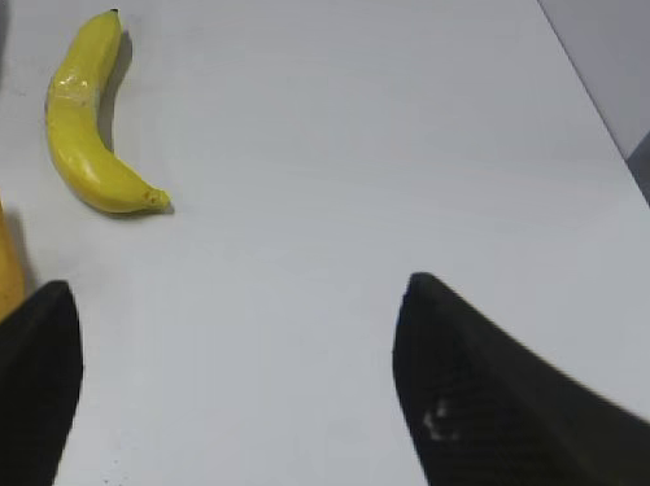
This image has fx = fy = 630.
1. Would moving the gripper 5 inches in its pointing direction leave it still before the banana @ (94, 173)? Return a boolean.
True
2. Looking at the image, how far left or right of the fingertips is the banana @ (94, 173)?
Left: 0.084 meters.
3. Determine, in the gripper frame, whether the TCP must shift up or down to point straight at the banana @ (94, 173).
Down.
